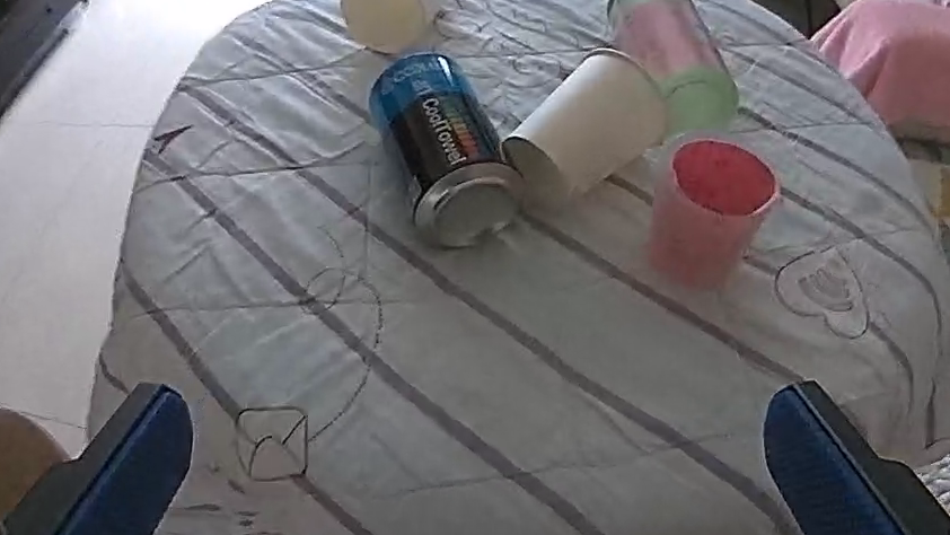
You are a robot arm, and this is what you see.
Question: A cursor meant for the dark CoolTowel tin can @ (429, 114) was placed on the white paper cup @ (604, 114) by mistake. Which direction, as seen in this photo, corrects it: left or right? Return JSON.
Answer: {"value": "left"}

Question: Suppose someone at the camera is told the dark CoolTowel tin can @ (429, 114) is rightward of the pink cup @ (729, 181). Were they told the truth? Return JSON.
Answer: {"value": "no"}

Question: Would the pink cup @ (729, 181) mostly fit inside a crop of the image's left half? Return JSON.
Answer: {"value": "no"}

